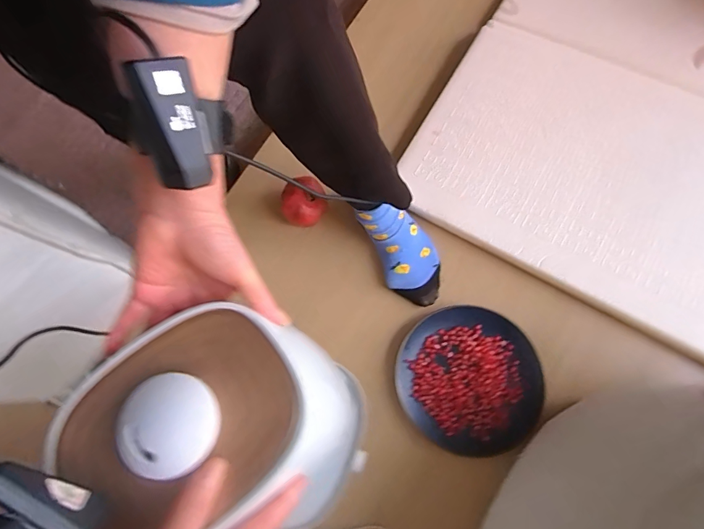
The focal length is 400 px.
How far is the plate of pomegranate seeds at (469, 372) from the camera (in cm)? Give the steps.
Opposite edges: (471, 305), (471, 457)
True size ≈ 22.0 cm
Size in pixels = 457 - 305 = 152 px
Distance from the camera = focal length * true size / size in pixels = 400 * 22.0 / 152 = 57.9 cm
